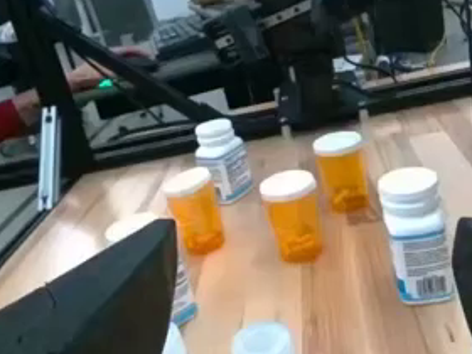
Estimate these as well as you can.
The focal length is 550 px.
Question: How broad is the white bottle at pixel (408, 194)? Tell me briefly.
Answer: The breadth of the white bottle at pixel (408, 194) is about 0.035 metres.

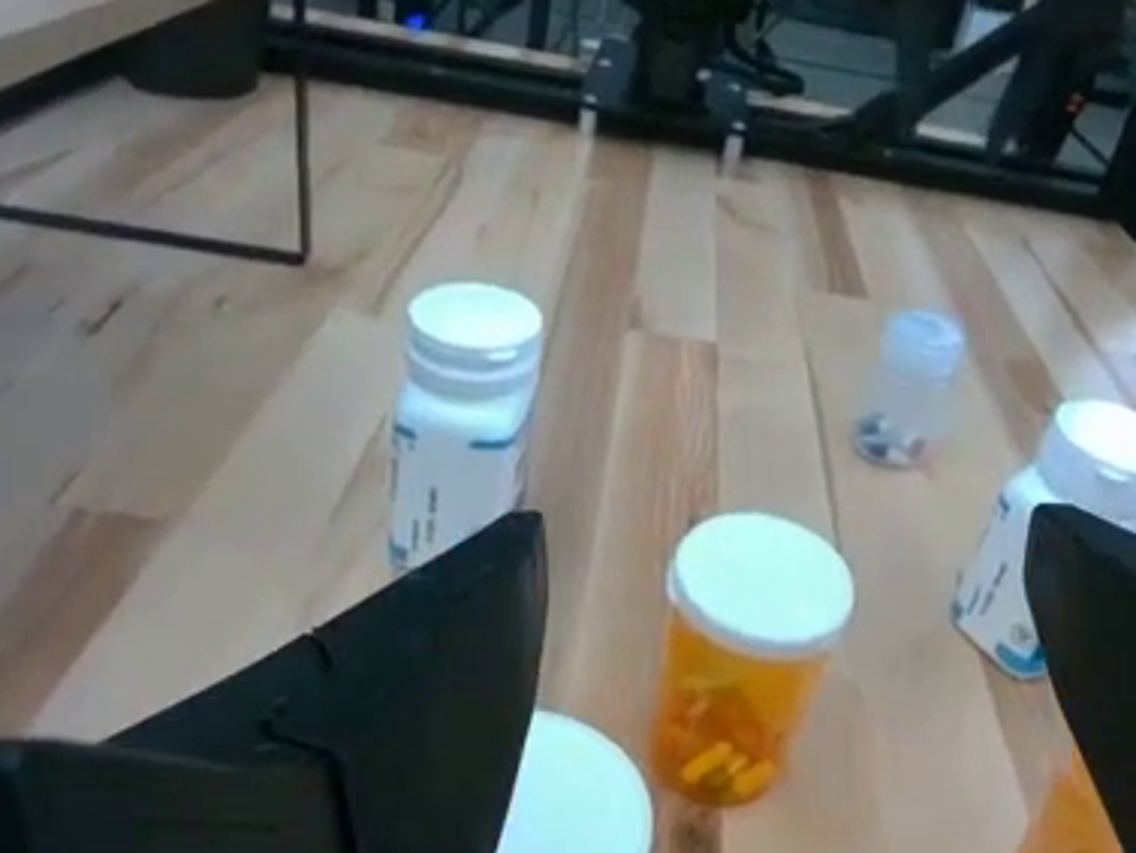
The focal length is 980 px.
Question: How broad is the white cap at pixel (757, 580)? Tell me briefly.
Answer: The breadth of the white cap at pixel (757, 580) is about 0.043 metres.

